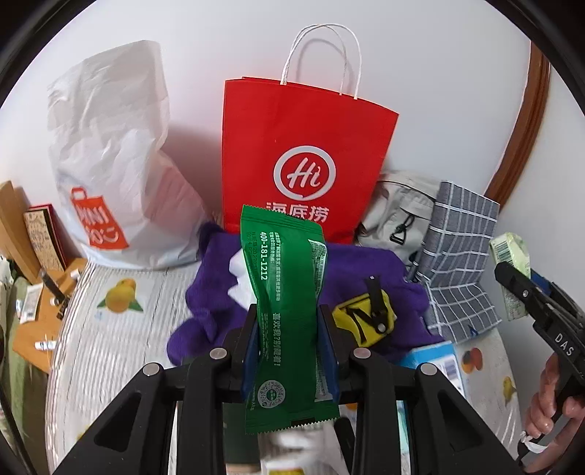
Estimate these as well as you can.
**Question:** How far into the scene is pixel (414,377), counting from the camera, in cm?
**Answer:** 6.5 cm.

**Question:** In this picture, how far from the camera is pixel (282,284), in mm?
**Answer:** It's about 113 mm away.

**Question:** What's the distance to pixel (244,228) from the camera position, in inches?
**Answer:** It's roughly 4.6 in from the lens.

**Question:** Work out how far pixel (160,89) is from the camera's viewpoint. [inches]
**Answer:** Somewhere near 6.3 in.

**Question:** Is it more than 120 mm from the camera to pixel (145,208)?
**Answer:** yes

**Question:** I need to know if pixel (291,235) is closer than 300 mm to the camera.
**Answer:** yes

